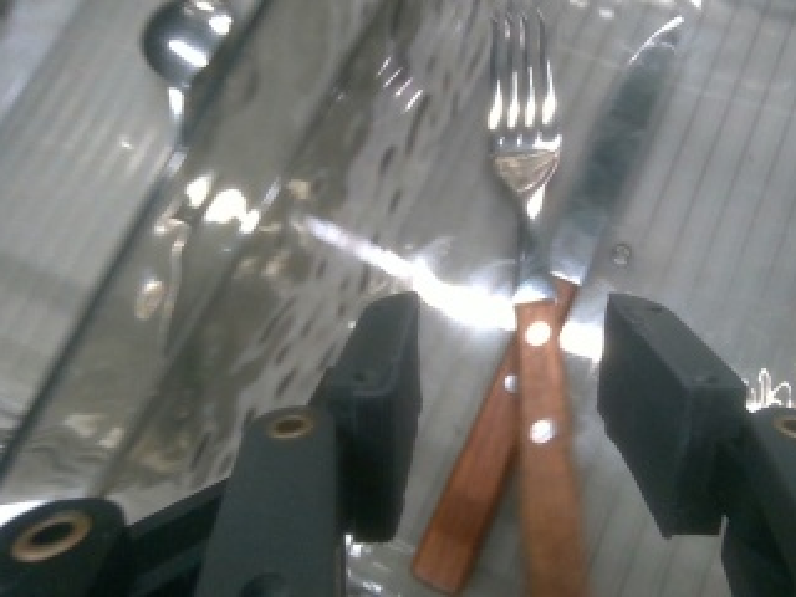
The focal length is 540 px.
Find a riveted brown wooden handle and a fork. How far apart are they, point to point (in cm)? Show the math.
Riveted brown wooden handle: at (553, 528), depth ~ 13.1 cm
Fork: at (523, 113), depth ~ 20.3 cm
Offset across the image ~ 12.5 cm
Depth offset = 20.3 - 13.1 = 7.2 cm
Total distance = sqrt(offset across the image**2 + depth offset**2) = sqrt(12.5**2 + 7.2**2) = 14.4 cm
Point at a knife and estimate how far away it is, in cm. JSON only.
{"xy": [461, 521], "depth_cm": 15.2}
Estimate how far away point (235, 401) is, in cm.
18.2
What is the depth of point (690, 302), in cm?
17.8
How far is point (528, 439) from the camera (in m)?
0.141
